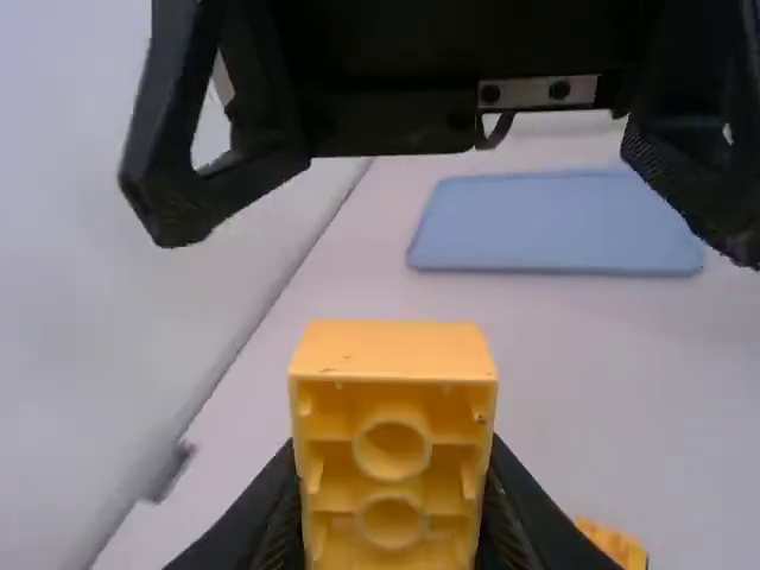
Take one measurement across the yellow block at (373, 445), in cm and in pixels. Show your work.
Physical span ≈ 3.1 cm
Opposite edges: (295, 445), (489, 445)
Span in pixels = 489 − 295 = 194 px
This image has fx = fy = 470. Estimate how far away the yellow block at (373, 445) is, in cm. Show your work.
Depth = focal length × physical span / span in pixels = 470 × 3.1 / 194 = 7.5 cm
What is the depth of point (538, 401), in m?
0.46
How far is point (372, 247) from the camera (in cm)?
73.7
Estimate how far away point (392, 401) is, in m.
0.07
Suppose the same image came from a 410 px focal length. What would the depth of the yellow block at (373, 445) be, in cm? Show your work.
Depth = focal length × physical span / span in pixels = 410 × 3.1 / 194 = 6.6 cm
